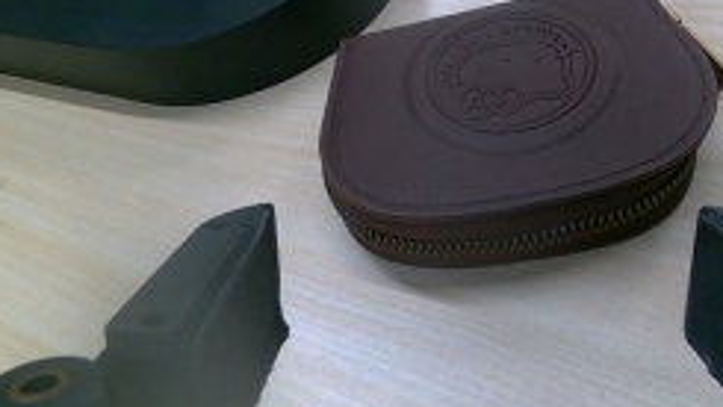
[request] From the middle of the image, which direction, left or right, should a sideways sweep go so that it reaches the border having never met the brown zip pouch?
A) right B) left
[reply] B) left
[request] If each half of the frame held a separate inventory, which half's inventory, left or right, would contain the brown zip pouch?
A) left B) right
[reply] B) right
